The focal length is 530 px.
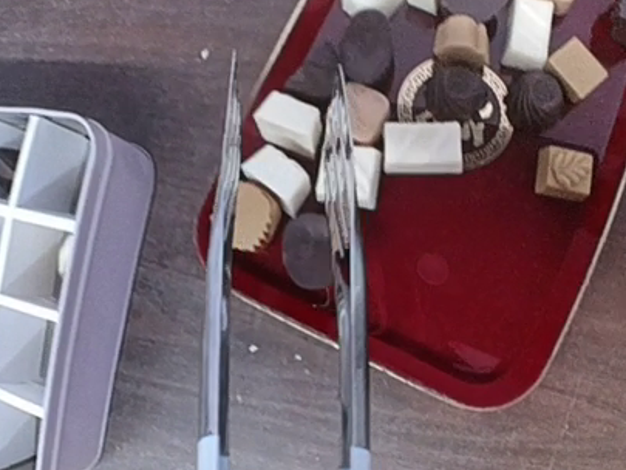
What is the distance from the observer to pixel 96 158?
0.661 feet

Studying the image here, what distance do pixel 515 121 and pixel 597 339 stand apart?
10.8 cm

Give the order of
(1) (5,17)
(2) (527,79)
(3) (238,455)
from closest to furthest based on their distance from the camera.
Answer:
(2) (527,79) → (3) (238,455) → (1) (5,17)

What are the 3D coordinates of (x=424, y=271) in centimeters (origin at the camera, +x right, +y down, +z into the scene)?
(5.0, 1.6, 23.2)

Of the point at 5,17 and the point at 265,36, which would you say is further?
the point at 5,17

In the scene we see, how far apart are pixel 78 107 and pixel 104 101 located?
17mm

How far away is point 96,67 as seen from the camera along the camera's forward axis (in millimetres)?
269

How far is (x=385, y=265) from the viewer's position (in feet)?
0.769

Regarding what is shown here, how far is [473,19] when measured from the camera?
0.708 ft

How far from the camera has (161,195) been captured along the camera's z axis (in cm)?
25.5

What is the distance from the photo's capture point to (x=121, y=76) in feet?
0.873

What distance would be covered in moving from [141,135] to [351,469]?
22.1cm

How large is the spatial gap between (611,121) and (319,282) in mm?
163

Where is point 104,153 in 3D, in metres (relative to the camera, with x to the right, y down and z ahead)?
(-0.087, -0.035, 0.207)

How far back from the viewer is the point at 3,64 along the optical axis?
281 mm

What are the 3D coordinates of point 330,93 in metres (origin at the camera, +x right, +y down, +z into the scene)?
(0.008, -0.063, 0.229)

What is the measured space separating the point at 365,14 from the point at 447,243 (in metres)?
0.111

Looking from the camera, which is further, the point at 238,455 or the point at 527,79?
the point at 238,455

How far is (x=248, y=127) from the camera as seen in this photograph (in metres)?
0.232

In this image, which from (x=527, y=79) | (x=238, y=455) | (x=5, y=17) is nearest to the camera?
(x=527, y=79)

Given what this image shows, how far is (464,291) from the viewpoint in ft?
0.749

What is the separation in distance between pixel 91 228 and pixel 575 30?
0.251m

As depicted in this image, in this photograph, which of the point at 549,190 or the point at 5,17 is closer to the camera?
the point at 549,190
